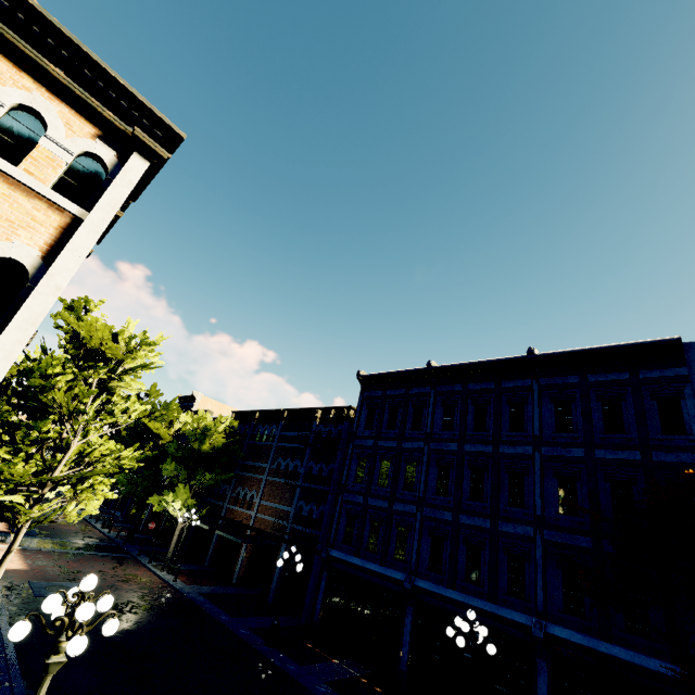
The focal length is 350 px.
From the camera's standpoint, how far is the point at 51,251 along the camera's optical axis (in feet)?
18.9

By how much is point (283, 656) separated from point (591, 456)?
14.2 metres

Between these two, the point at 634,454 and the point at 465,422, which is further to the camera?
the point at 465,422

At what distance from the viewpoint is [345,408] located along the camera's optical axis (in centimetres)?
2358

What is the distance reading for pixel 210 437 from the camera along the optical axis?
2442 centimetres

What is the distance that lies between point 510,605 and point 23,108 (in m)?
18.6

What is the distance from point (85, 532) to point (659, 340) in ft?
127

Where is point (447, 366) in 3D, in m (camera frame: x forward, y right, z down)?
(17.84, 5.16, 0.98)

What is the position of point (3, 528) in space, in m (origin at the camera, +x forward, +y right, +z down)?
(23.38, -23.12, 12.16)

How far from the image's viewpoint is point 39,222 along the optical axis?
5699mm

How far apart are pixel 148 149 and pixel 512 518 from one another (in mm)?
16178

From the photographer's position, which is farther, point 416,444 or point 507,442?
point 416,444

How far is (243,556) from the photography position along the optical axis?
23.6 m

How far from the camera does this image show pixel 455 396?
17672 mm

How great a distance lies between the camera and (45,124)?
6016 mm

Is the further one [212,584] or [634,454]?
[212,584]

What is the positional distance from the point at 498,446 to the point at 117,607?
17.9m

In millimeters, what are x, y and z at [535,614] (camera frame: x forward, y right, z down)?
(11734, 6362, 9002)

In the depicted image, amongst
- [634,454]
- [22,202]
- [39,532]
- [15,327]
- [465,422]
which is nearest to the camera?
[15,327]

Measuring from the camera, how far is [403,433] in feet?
60.7

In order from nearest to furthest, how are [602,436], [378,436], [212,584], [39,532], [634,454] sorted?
[634,454] < [602,436] < [378,436] < [212,584] < [39,532]

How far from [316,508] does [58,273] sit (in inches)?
768

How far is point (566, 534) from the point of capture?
12219mm
